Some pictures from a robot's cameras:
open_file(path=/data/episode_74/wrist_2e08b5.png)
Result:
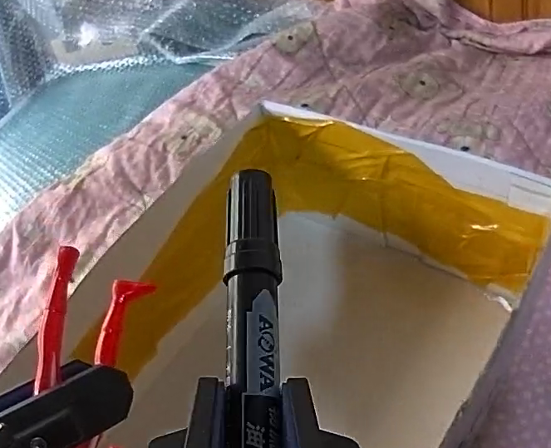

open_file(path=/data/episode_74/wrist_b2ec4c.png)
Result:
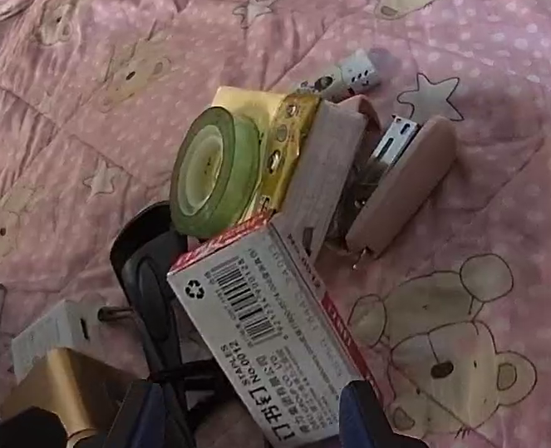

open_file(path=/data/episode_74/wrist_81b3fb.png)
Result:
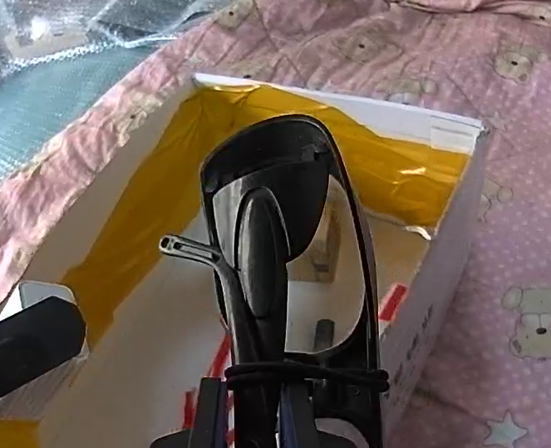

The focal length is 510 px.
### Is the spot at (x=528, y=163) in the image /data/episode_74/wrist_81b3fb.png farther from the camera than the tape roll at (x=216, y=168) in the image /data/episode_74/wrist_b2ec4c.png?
yes

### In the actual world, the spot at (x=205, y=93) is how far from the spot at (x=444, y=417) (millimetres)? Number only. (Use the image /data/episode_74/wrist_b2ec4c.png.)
198

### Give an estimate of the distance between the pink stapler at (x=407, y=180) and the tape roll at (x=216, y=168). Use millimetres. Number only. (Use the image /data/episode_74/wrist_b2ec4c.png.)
66

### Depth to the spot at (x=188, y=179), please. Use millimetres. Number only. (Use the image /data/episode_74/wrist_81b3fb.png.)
414

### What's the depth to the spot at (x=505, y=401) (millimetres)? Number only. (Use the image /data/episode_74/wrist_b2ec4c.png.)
139

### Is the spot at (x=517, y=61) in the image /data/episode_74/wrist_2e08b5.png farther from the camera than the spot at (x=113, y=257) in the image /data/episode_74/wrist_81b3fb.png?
yes

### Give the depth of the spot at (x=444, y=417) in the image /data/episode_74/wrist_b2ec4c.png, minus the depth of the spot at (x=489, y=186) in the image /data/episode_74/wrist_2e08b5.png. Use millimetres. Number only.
-149

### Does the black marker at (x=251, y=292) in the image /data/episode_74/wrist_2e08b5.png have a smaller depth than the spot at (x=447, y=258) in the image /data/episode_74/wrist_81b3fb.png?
yes

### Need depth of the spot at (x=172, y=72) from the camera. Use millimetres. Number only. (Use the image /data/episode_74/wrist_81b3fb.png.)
567

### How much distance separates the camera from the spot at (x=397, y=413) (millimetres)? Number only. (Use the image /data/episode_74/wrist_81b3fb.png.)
287

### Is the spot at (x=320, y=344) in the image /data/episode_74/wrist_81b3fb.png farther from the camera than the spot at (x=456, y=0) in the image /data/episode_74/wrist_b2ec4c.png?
no

